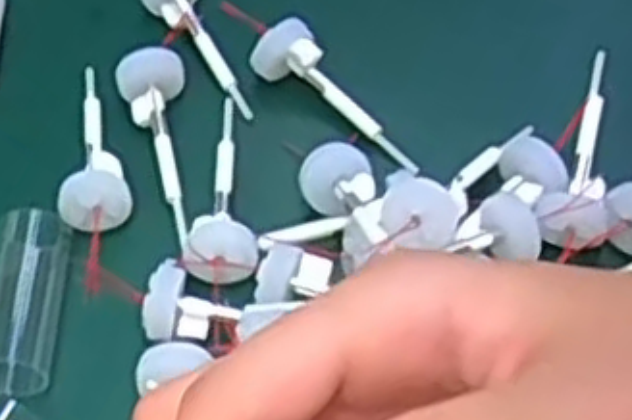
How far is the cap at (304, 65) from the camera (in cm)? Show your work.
Opposite edges: (288, 17), (409, 172)
Actual size ≈ 6.1 cm
Size in the image = sqrt((409 - 288)^2 + (172 - 17)^2) = 197 px
Focal length ≈ 1200 px
Distance from the camera = focal length * actual size / size in the image = 1200 * 6.1 / 197 = 37.2 cm
